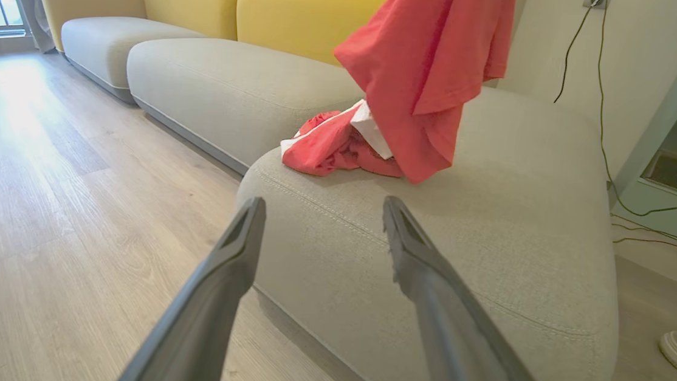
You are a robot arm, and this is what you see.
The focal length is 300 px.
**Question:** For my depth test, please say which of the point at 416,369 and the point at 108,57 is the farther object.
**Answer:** The point at 108,57

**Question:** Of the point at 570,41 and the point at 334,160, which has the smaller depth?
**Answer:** The point at 334,160

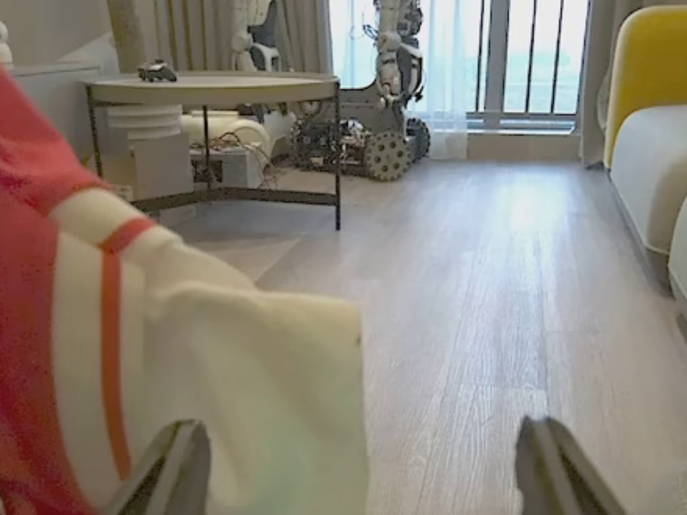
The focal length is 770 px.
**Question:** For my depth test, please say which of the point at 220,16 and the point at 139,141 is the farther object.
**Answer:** The point at 220,16

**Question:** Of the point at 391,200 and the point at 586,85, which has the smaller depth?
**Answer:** The point at 391,200

